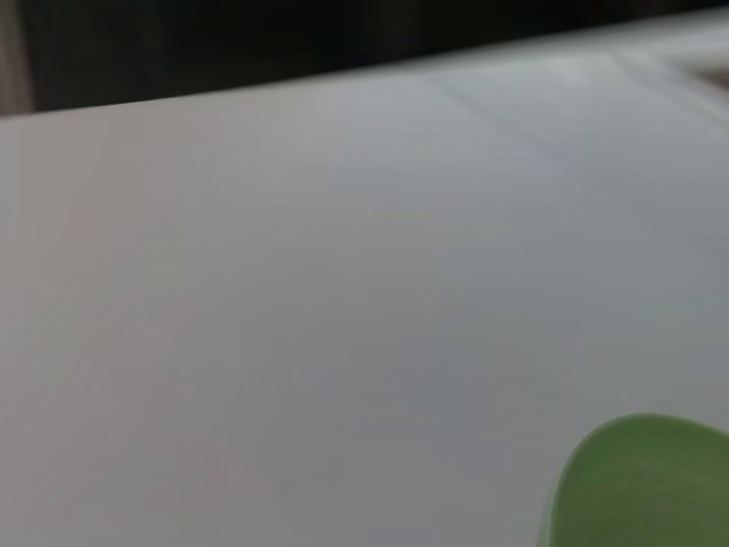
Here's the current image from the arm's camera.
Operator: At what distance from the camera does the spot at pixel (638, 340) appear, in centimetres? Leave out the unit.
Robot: 38.1
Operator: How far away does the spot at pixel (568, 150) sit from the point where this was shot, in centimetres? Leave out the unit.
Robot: 52.1
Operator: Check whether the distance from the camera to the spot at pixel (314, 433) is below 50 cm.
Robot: yep
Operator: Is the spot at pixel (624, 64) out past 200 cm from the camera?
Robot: nope
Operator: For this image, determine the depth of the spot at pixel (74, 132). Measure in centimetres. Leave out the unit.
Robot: 51.3
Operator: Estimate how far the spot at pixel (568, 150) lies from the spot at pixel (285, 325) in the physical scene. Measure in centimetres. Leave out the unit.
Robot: 27.1
